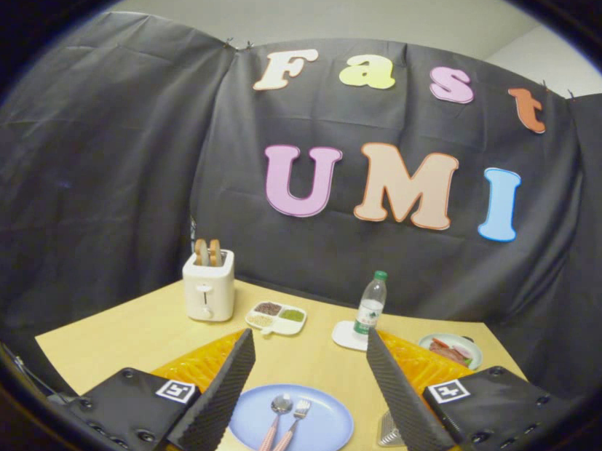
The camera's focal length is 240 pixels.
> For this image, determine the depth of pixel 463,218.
71.6 centimetres or so.
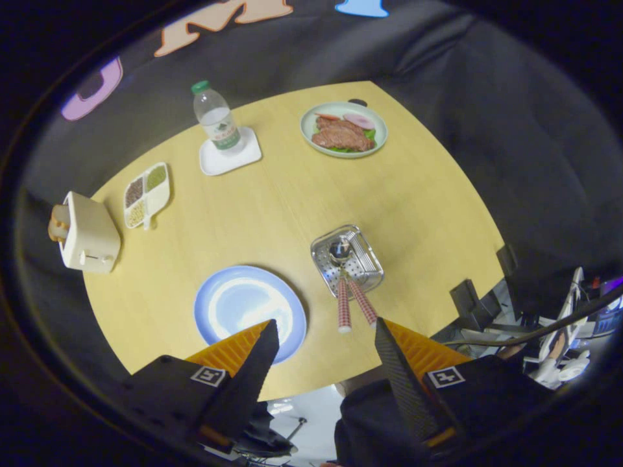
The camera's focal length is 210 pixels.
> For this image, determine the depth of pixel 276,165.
42.9 centimetres or so.
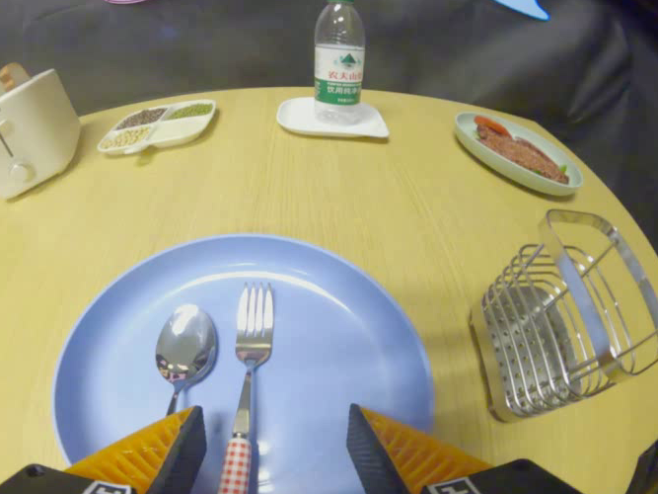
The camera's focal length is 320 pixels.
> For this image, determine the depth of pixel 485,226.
28.5 centimetres or so.
